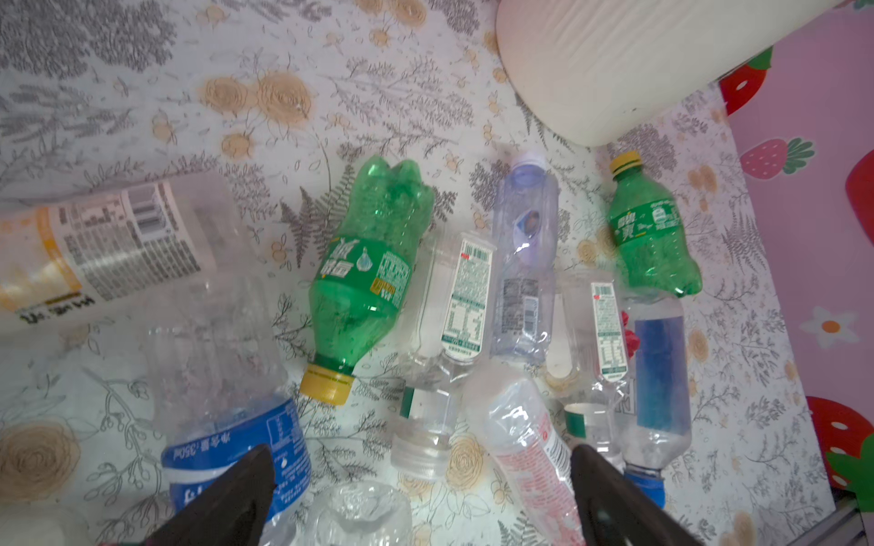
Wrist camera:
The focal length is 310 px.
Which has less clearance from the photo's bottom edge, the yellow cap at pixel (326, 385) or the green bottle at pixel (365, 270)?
the yellow cap
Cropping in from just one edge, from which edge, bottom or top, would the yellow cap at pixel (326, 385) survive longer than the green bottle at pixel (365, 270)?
top
